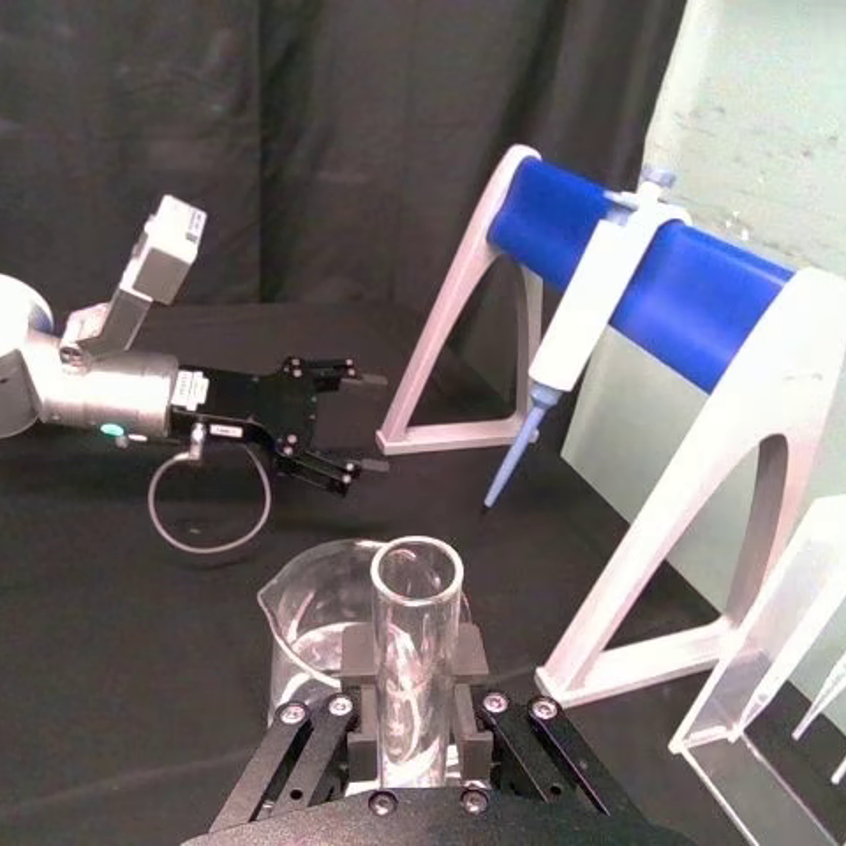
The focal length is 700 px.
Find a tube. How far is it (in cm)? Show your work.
Position in the image: (420, 635)
Opposite edges: (376, 661), (453, 661)
Span in pixels = 453 − 376 = 77 px
Real span ≈ 1.6 cm
Distance = focal length × real span ÷ span in pixels = 700 × 1.6 ÷ 77 = 14.5 cm
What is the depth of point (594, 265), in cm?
39.8
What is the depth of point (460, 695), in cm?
14.0
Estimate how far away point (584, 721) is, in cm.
42.3
